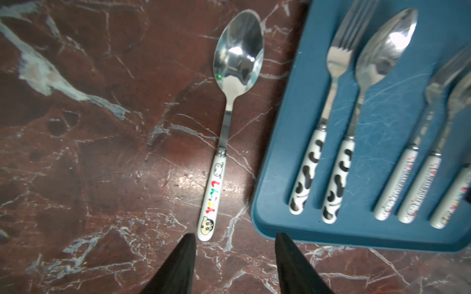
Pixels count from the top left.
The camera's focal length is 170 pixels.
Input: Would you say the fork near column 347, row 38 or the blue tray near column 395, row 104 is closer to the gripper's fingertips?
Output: fork
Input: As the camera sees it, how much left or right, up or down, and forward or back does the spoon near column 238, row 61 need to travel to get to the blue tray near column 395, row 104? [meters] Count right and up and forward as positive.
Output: (0.159, -0.018, 0.047)
